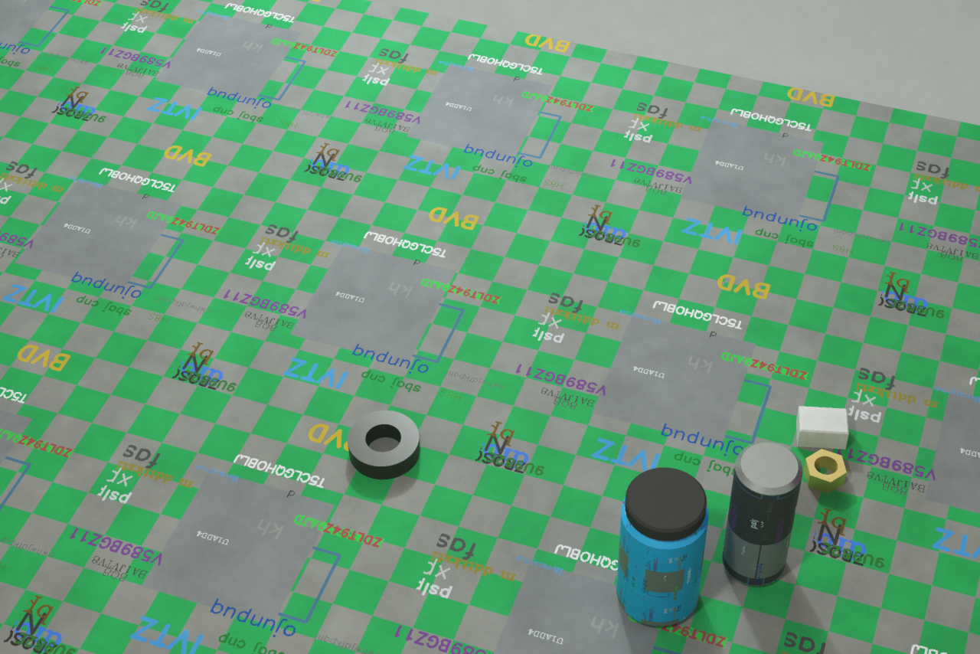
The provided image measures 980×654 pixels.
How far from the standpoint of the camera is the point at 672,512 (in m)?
1.287

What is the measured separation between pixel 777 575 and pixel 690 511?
15.1 centimetres

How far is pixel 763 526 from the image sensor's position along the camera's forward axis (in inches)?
52.48

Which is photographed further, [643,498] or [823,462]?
[823,462]

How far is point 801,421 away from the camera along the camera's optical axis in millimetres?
1487

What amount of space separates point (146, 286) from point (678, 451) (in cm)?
55.2

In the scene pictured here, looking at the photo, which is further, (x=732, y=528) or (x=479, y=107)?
(x=479, y=107)

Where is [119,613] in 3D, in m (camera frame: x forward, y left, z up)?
(1.395, 0.309, -0.239)

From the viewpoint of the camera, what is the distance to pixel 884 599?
1388 millimetres

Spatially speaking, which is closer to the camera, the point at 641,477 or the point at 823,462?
the point at 641,477

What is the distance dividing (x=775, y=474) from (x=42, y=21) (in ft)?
3.563

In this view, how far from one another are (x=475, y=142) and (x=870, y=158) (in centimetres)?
41.6

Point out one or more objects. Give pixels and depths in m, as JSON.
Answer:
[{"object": "jar", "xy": [661, 546], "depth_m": 1.289}, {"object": "nut", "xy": [828, 463], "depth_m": 1.476}]

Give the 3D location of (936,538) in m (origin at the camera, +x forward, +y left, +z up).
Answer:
(1.428, -0.381, -0.181)

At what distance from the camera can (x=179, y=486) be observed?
4.867 feet

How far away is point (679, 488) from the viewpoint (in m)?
1.302

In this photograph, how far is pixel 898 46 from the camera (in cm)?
302.0

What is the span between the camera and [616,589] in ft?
4.554
